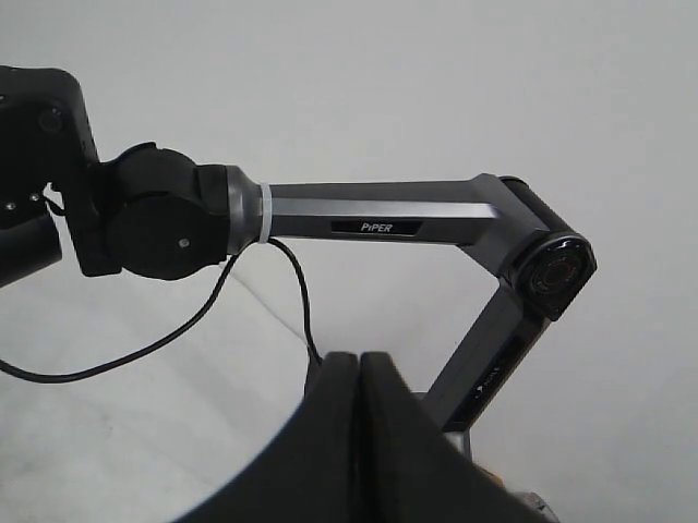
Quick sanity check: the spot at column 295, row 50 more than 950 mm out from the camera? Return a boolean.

False

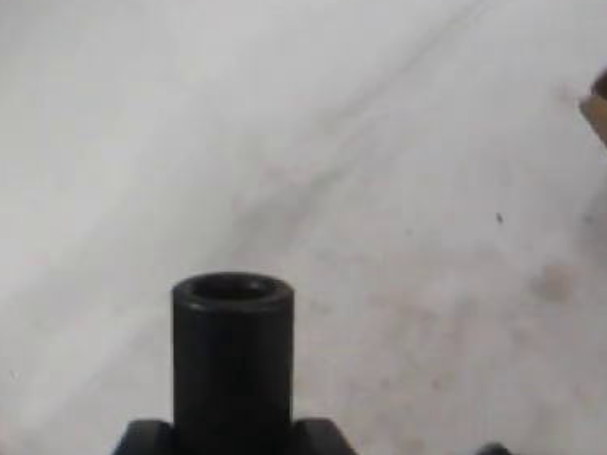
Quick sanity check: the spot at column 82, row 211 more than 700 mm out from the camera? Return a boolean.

False

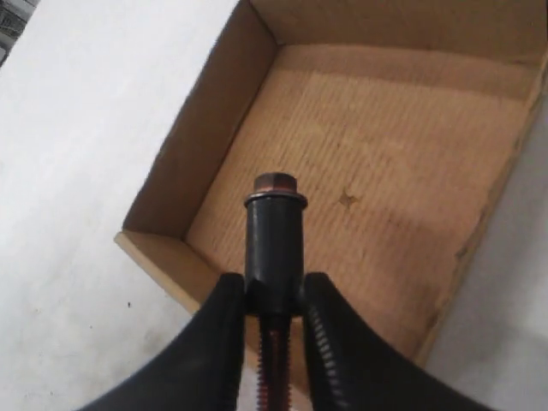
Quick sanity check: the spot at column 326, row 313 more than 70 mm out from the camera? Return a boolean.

True

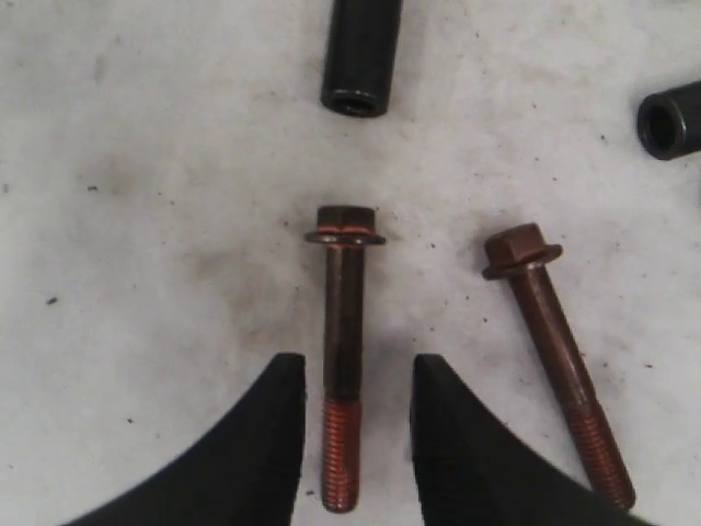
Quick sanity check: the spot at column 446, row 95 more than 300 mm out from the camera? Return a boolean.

False

